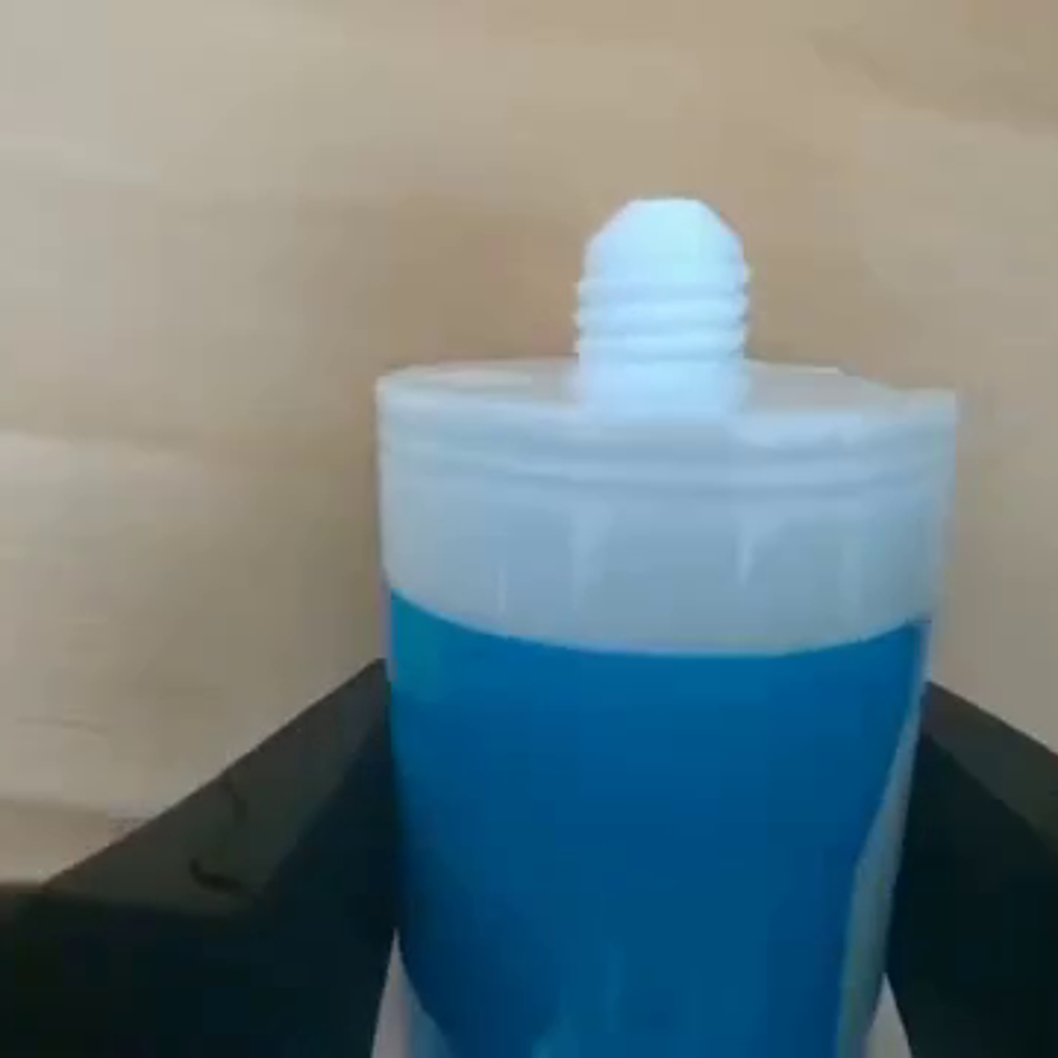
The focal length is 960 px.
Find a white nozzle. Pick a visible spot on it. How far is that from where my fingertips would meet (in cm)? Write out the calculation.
Where the fingertips would meet: at (613, 697), depth: about 10.9 cm
White nozzle: at (665, 265), depth: about 7.4 cm
Ahead = object depth - fingertip depth = 7.4 - 10.9 = -3.5 cm
Right of the fingertips: about 0.1 cm
Down from the fingertips: about -3.9 cm
Total distance = sqrt(ahead^2 + right^2 + down^2) = sqrt((-3.5)^2 + 0.1^2 + (-3.9)^2) = 5.2 cm
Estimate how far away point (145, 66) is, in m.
0.088
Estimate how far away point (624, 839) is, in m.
0.071
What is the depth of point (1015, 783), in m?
0.073
